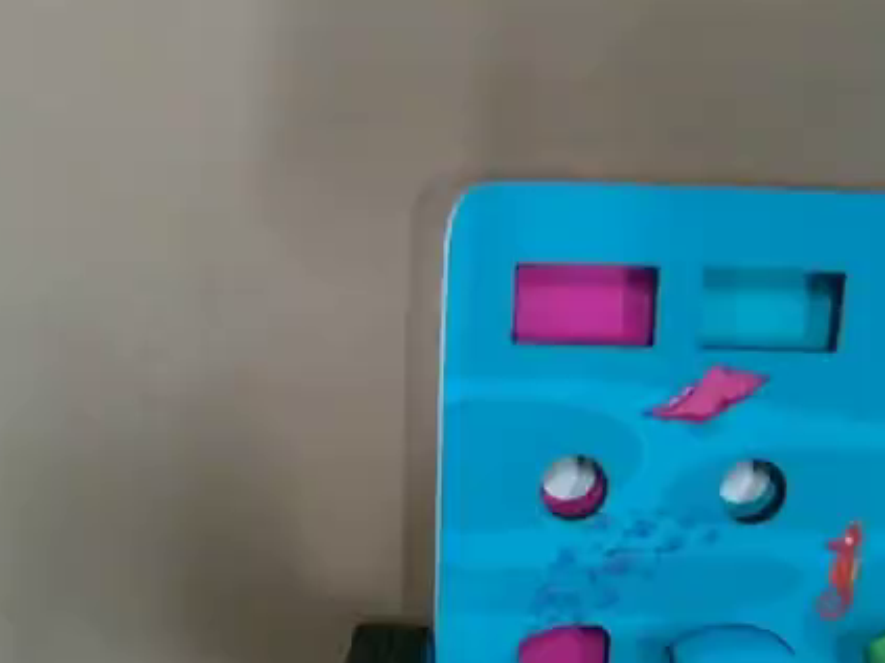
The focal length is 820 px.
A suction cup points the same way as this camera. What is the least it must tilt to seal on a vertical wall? 85 degrees
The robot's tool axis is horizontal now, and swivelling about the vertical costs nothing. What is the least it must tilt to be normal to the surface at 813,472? 89 degrees
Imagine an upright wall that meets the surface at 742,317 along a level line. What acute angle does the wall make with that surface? 89 degrees
